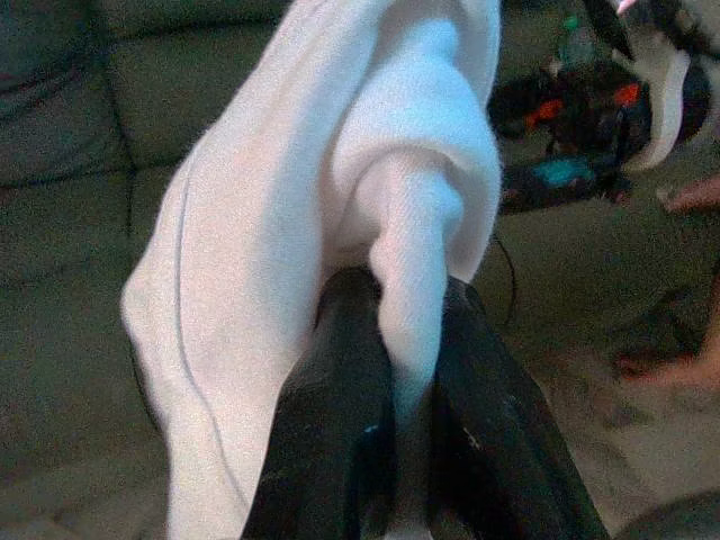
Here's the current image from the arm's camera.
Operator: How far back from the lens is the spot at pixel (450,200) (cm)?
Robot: around 7.2cm
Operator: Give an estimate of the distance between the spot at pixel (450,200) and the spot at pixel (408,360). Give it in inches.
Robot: around 1.0in
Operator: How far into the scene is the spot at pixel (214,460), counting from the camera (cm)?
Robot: around 10.7cm
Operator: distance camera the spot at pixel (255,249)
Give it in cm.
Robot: around 7.9cm
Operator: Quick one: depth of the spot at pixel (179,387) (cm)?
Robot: around 11.2cm
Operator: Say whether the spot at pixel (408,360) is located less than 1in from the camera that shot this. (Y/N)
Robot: N
